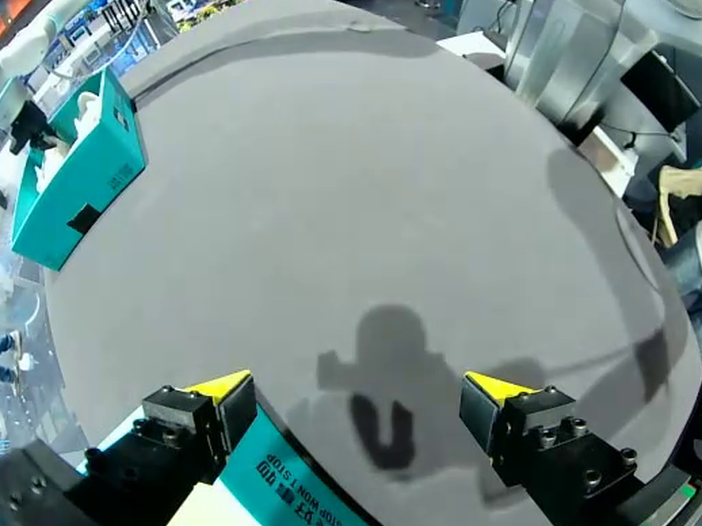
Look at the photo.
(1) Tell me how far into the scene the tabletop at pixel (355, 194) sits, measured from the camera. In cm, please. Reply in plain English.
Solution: That's 34.3 cm.
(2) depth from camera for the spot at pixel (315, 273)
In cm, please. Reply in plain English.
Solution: Maybe 31.6 cm.
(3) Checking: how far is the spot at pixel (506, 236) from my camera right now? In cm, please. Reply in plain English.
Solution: It's 31.5 cm away.
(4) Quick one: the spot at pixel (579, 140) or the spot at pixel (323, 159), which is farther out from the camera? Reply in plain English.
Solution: Farther: the spot at pixel (579, 140)
